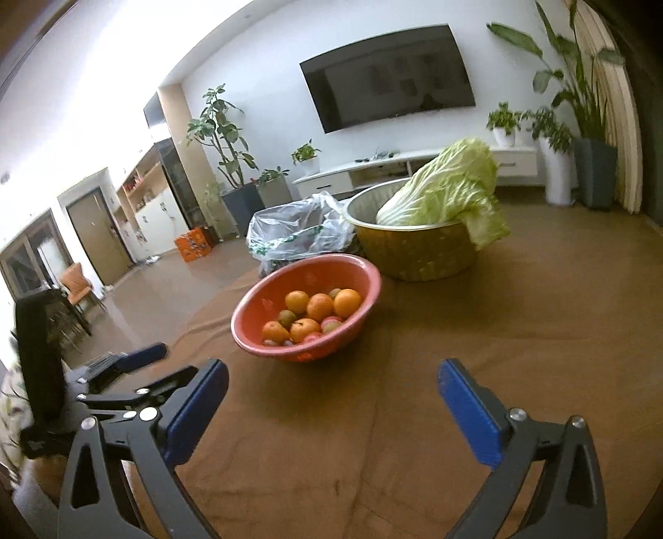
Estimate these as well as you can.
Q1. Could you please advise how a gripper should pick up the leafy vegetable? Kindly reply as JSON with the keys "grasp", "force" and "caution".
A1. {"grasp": "close the jaws around the firm, pale part rather than the loose leaf tips", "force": "gentle but steady", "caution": "lift slowly so the leaves don't tear or catch on the rim"}

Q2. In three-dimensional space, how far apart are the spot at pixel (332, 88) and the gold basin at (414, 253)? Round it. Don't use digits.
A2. Two hundred thirteen centimetres

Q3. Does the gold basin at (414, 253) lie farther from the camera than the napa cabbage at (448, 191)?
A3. Yes

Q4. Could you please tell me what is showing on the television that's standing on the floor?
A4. It's wall-mounted, and its screen is dark.

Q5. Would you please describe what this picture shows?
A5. Gripper jaws with blue pads reach over a brown-covered surface holding a bowl of fruit, a plastic bag and a metal basin with a leafy cabbage, in a living room with potted plants and a wall-mounted television.

